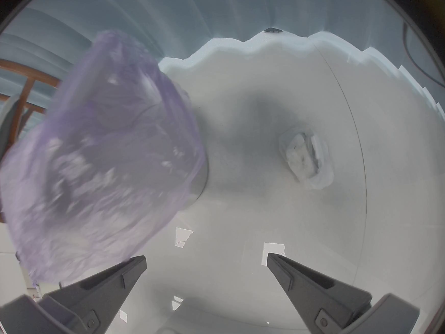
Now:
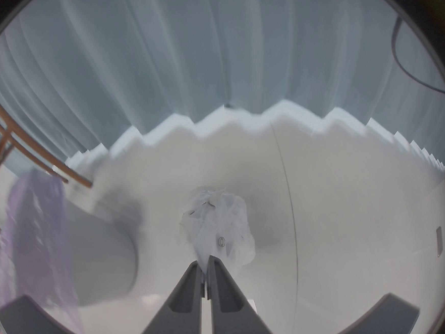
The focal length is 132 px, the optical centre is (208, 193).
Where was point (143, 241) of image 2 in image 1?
[210, 144]
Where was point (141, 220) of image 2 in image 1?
[204, 126]
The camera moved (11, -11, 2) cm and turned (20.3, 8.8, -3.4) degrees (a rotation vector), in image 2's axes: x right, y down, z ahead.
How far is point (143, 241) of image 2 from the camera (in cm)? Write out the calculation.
Match in image 1: (210, 144)
Lens distortion: too large to triangulate
Depth ~ 26.5 cm
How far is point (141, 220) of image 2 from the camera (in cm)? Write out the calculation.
Match in image 1: (204, 126)
Lens distortion: too large to triangulate
Depth ~ 28.9 cm
